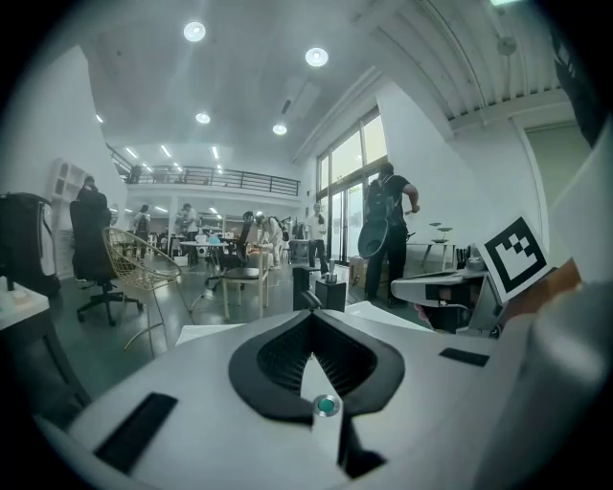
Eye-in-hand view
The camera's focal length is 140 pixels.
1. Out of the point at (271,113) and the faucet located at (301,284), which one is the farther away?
the point at (271,113)
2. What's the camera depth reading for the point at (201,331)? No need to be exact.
0.3 metres
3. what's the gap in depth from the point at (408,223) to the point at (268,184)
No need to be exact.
3.5 metres
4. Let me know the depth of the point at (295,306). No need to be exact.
0.4 metres
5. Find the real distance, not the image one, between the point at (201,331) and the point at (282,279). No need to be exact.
2.3 metres
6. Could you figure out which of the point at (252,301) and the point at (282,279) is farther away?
the point at (282,279)
